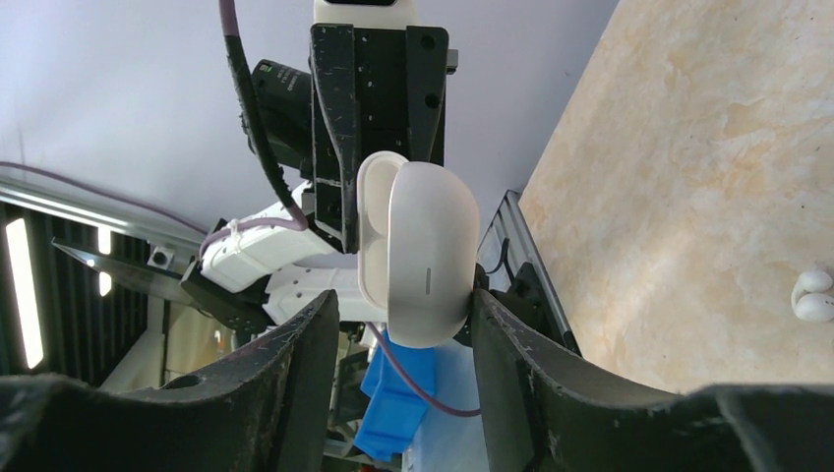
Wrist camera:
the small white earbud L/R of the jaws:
Right
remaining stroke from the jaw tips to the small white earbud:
35 mm
